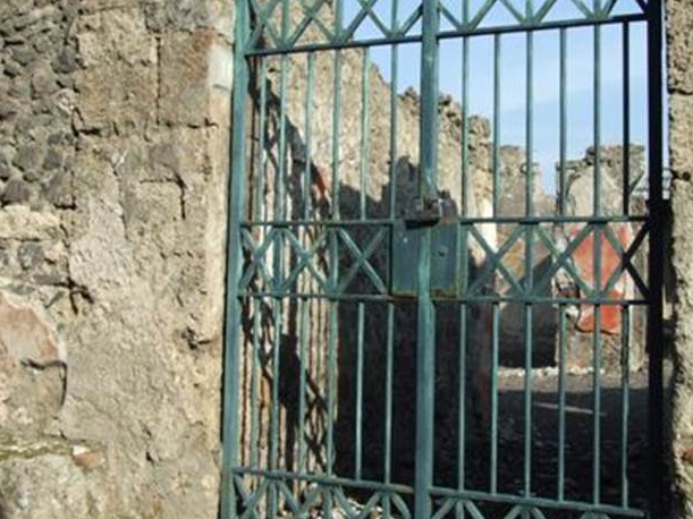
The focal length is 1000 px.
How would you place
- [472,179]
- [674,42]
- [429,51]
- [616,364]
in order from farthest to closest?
[616,364]
[472,179]
[429,51]
[674,42]

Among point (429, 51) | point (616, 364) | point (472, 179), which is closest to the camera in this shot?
point (429, 51)

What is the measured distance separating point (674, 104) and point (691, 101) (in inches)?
2.3

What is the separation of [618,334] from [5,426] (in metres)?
8.10

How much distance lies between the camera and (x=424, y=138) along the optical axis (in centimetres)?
400

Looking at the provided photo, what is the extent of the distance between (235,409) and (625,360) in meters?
1.79

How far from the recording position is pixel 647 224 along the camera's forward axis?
12.0ft

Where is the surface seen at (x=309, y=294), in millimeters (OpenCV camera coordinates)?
(-153, 142, 4145)

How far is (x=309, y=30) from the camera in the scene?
508cm

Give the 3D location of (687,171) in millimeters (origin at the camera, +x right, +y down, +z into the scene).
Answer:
(1182, -304, 3377)

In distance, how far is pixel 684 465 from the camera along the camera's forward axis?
10.9 feet

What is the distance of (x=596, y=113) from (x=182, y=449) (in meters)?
2.22

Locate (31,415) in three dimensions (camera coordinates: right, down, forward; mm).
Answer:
(-1427, 706, 4667)

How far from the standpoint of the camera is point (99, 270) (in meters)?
4.53

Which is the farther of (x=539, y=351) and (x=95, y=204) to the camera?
(x=539, y=351)

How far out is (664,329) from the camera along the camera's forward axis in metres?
3.46

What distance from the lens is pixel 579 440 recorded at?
7006 millimetres

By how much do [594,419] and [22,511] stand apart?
2306 mm

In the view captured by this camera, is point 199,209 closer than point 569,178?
Yes

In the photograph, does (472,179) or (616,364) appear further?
(616,364)

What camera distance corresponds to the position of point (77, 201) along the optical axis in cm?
459

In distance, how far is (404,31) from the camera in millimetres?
4085

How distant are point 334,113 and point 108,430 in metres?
1.70
